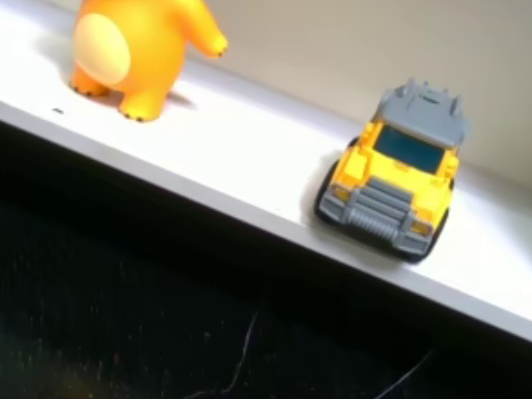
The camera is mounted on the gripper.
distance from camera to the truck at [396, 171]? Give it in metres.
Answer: approx. 0.279 m
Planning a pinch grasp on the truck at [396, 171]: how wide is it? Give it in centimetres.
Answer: approx. 5.4 cm
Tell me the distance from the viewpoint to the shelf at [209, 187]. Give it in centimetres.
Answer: approx. 31.1 cm
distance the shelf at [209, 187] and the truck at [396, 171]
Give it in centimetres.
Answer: approx. 9.6 cm
